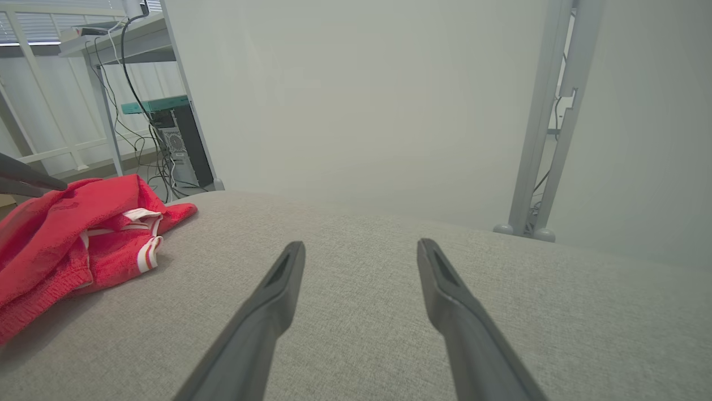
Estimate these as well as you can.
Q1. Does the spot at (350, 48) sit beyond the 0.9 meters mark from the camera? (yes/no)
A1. no

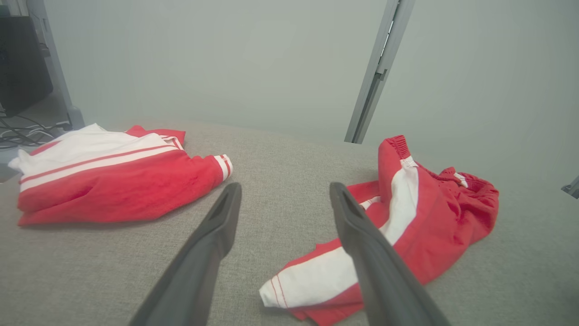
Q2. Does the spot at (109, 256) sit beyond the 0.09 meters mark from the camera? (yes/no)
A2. yes

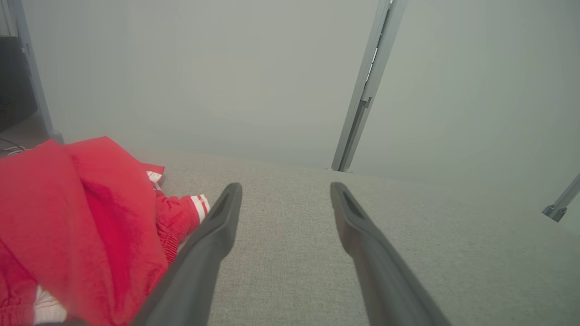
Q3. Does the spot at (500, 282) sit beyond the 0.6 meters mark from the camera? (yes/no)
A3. no

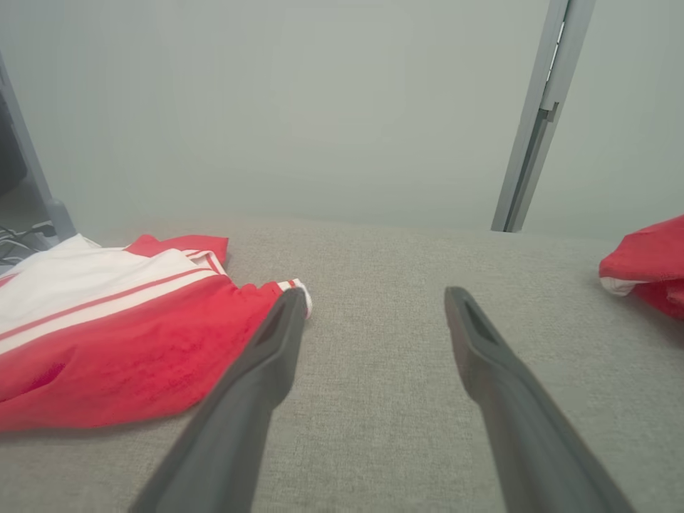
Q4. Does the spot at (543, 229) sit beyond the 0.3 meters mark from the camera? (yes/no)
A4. yes

